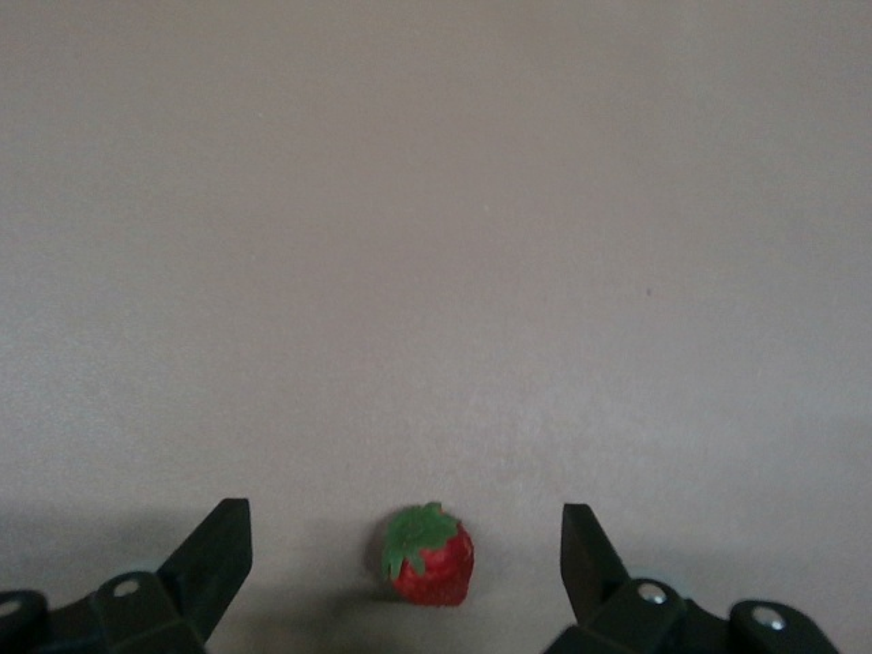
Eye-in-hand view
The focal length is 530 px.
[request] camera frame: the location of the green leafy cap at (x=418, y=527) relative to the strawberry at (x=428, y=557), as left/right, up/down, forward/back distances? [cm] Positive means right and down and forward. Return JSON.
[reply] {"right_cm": -0.3, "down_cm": -0.7, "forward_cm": 0.7}
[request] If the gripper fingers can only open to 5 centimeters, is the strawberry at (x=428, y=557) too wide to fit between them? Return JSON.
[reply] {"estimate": false}
